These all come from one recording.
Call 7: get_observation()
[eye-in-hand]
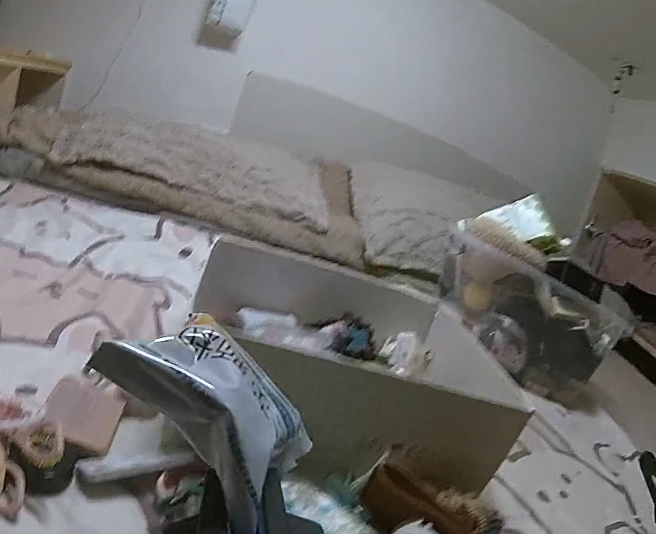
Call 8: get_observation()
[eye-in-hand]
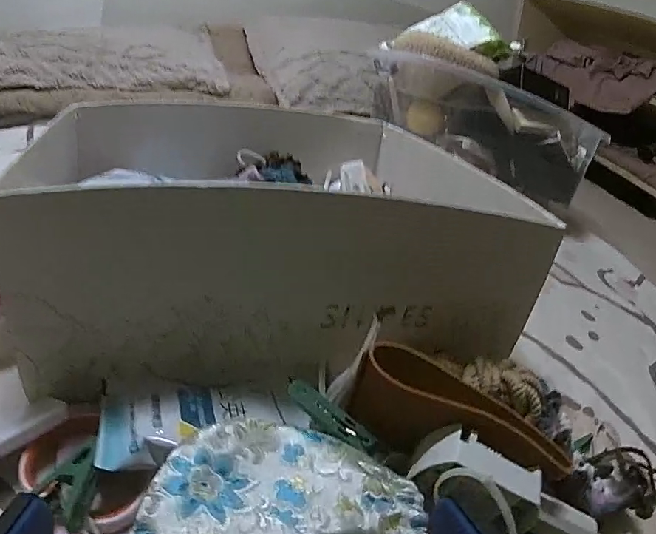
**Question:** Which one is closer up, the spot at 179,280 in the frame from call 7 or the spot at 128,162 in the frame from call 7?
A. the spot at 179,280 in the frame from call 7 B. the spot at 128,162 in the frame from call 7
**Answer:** A. the spot at 179,280 in the frame from call 7

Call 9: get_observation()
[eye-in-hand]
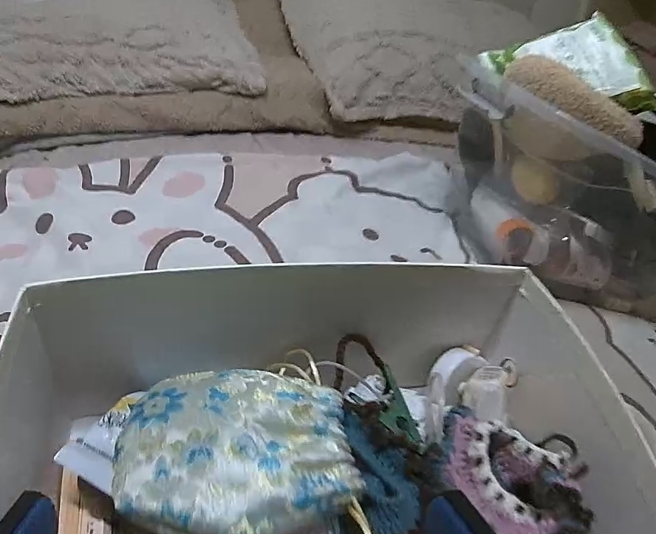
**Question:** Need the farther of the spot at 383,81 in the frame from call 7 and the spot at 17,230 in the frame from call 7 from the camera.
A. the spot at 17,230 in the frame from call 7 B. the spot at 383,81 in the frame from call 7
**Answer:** B. the spot at 383,81 in the frame from call 7

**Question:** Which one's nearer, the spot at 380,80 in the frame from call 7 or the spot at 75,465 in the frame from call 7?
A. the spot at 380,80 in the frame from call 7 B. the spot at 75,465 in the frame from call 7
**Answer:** B. the spot at 75,465 in the frame from call 7

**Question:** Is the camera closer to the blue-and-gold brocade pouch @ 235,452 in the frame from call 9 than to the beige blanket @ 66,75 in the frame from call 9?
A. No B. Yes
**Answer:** B. Yes

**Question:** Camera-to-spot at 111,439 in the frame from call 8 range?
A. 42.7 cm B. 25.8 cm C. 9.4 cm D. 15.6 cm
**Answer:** D. 15.6 cm

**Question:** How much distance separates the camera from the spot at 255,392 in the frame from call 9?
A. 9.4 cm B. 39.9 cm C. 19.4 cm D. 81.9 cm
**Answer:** C. 19.4 cm

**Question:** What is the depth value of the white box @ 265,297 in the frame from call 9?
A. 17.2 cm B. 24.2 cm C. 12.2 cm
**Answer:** B. 24.2 cm

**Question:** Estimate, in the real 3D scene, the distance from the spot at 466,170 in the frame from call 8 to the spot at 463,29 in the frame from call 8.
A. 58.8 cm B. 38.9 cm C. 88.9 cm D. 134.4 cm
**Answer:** B. 38.9 cm

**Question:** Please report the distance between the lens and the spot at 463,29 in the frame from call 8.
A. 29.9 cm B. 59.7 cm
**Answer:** B. 59.7 cm

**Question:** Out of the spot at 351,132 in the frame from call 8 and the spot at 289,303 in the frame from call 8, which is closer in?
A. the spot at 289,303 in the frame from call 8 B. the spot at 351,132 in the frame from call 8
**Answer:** A. the spot at 289,303 in the frame from call 8

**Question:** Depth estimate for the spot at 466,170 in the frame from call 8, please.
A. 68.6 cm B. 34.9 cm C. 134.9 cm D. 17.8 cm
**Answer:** B. 34.9 cm

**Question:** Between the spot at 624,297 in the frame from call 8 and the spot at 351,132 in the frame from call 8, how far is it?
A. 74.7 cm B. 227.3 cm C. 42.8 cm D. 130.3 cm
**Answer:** C. 42.8 cm

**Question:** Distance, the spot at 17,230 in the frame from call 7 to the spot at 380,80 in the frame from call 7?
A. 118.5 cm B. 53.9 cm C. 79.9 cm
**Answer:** A. 118.5 cm

